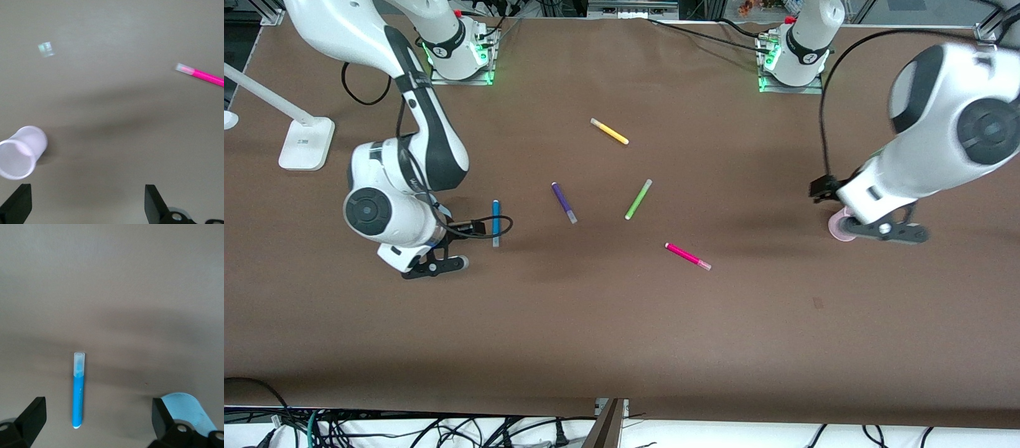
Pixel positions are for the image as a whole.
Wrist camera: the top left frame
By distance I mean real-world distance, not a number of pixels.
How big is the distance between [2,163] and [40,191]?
0.166 m

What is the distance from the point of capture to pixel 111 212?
21.14 inches

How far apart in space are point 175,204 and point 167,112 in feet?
0.888

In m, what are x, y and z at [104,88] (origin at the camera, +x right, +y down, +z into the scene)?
(-0.017, -0.053, 0.433)

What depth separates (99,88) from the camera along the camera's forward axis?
0.432 m

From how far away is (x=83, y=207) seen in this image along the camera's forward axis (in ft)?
1.744

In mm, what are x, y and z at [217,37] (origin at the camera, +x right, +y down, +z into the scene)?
(216, -152, 406)

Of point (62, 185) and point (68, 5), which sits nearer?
point (68, 5)

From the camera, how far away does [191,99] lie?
0.444 meters

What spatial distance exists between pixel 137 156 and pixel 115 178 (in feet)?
0.275

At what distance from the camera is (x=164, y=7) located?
387 millimetres

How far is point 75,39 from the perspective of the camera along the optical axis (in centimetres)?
40.0

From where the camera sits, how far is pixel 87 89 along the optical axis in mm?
432

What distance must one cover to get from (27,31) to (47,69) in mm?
85

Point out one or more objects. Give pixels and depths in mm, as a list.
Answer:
- pink cup (18, 153): 451 mm

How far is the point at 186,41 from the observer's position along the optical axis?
1.335ft

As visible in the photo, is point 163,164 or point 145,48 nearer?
point 145,48

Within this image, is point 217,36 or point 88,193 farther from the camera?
point 88,193
